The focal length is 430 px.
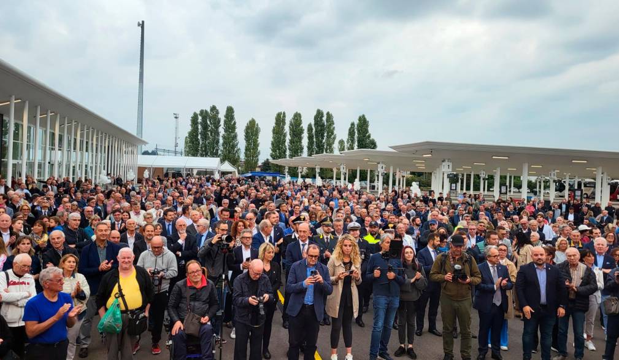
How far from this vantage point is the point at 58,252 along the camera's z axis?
18.4 feet

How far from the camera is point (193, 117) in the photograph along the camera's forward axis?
72875 mm

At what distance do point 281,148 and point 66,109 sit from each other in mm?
52807

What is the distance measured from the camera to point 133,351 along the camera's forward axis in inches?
220

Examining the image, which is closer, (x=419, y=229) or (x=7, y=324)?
(x=7, y=324)

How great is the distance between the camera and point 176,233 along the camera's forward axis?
755cm

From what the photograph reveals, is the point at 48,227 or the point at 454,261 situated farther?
the point at 48,227

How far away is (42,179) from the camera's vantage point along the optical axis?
23.5m

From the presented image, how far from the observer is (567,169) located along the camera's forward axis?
30.9 m

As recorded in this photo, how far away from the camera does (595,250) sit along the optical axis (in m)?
7.54

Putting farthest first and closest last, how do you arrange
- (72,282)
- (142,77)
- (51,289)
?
(142,77)
(72,282)
(51,289)

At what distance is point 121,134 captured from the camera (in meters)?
35.4

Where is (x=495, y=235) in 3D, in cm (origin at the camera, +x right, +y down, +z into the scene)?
(292, 87, 671)

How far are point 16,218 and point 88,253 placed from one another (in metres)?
1.91

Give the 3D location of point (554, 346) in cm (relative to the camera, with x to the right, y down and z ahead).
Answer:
(363, 246, 631)

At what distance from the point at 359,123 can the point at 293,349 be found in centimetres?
6776

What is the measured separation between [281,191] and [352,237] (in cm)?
1431

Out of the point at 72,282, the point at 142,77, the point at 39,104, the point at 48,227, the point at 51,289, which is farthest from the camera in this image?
the point at 142,77

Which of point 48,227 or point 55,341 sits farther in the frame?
point 48,227

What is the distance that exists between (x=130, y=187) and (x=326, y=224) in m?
15.4

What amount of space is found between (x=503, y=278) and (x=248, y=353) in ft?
12.1

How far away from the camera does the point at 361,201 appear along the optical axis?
15234 mm

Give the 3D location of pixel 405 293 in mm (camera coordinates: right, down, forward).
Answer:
(1296, 1523, 5750)
